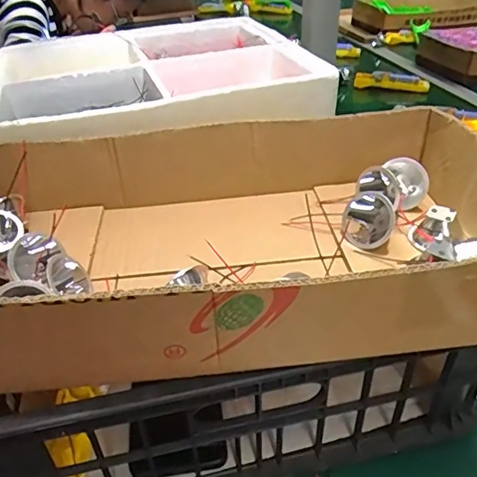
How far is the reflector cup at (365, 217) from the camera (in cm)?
39.5
